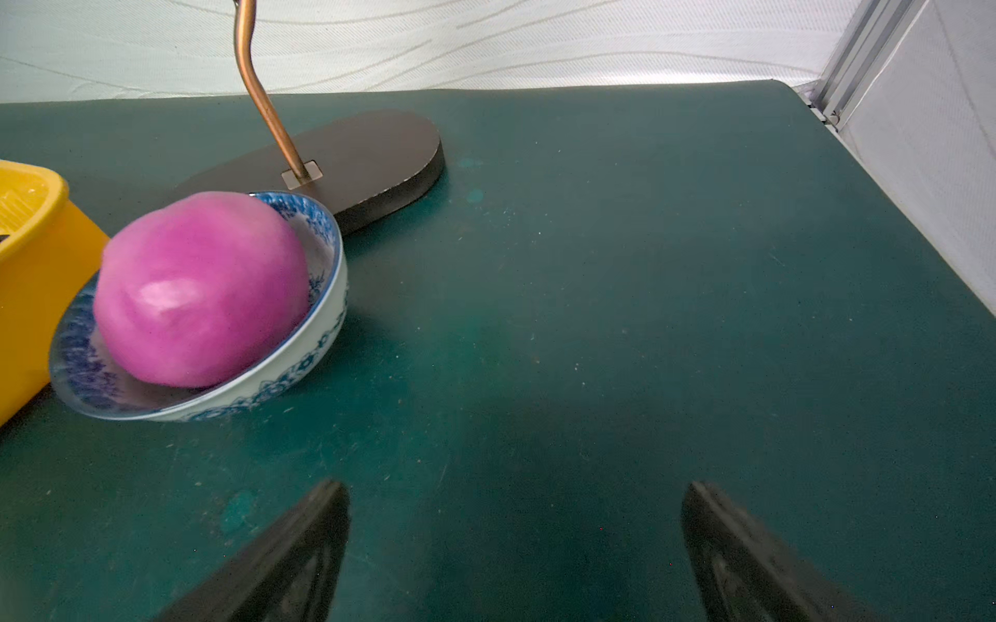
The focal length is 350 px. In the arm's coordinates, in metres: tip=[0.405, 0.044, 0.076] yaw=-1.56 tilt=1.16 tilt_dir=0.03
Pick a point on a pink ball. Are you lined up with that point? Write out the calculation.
Pink ball: pixel (202, 283)
Spot straight below the gripper: (512, 542)
Gap right in the picture ≈ -0.121 m
Gap up in the picture ≈ 0.071 m
Picture right, in the arm's axes = (cos(yaw), sin(yaw)) = (cos(-1.56), sin(-1.56)) = (0.011, -1.000)
Picture up, in the arm's axes = (-sin(yaw), cos(yaw)) = (1.000, 0.011)
Move = gap right × picture right + gap up × picture up = -0.121 × (0.011, -1.000) + 0.071 × (1.000, 0.011) = (0.070, 0.122) m
Target = tip + move = (0.405, 0.044) + (0.070, 0.122) = (0.475, 0.166) m
Distance to move = √(0.070² + 0.122²) = 0.141 m
Lined up (within 0.02 m)? 0.141 ≥ 0.02, so no
